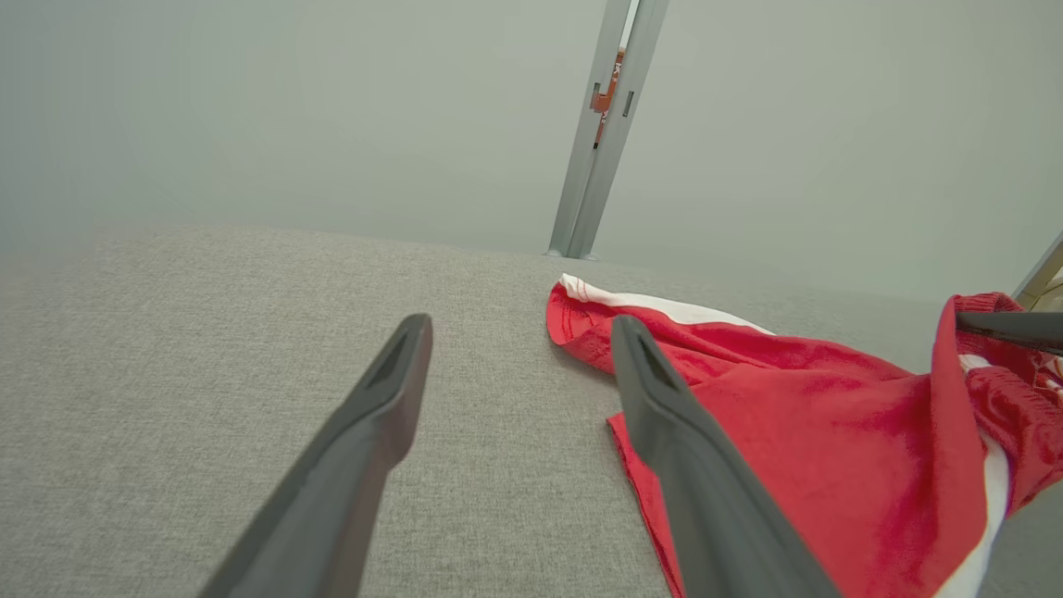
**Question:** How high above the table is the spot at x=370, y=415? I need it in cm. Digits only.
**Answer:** 11.9

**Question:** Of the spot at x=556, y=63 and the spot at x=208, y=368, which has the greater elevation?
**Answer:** spot at x=556, y=63

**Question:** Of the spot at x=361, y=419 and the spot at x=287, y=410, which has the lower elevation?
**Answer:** spot at x=287, y=410

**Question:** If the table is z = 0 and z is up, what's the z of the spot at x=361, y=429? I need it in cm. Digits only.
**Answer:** 11.9

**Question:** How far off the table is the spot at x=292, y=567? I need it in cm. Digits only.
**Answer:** 11.8

